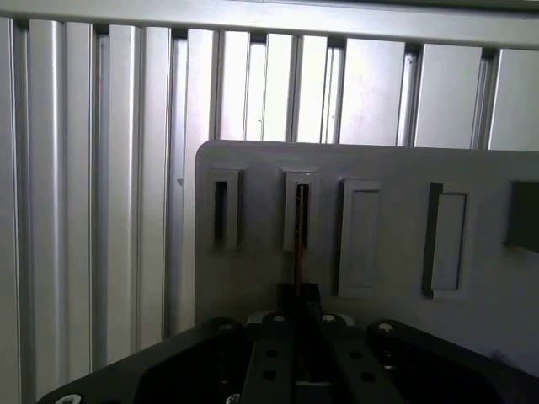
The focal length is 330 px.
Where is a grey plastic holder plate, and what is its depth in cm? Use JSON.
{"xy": [407, 225], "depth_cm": 16.7}
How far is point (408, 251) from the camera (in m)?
0.17
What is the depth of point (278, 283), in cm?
16.9
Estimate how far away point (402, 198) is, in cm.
16.5
